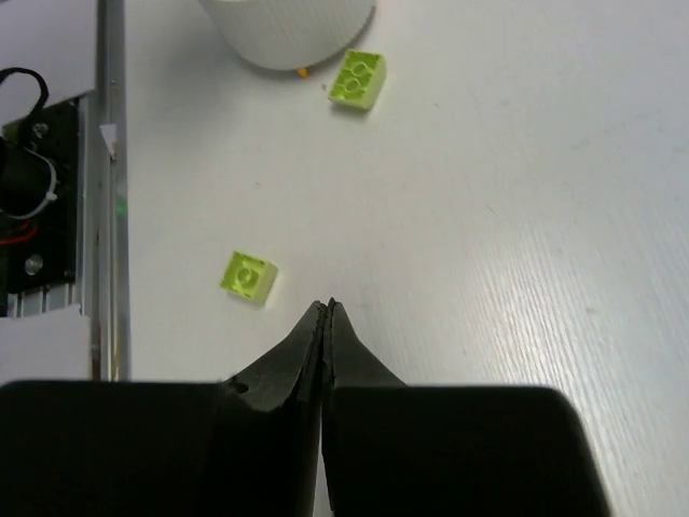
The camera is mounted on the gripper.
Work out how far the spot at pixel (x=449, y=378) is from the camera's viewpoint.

around 280 mm

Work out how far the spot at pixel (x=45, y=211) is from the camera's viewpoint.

around 403 mm

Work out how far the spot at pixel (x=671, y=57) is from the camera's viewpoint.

around 304 mm

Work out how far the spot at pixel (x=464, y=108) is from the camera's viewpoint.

around 335 mm

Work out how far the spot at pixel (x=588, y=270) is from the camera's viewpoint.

around 279 mm

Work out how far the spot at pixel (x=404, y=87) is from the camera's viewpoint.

around 355 mm

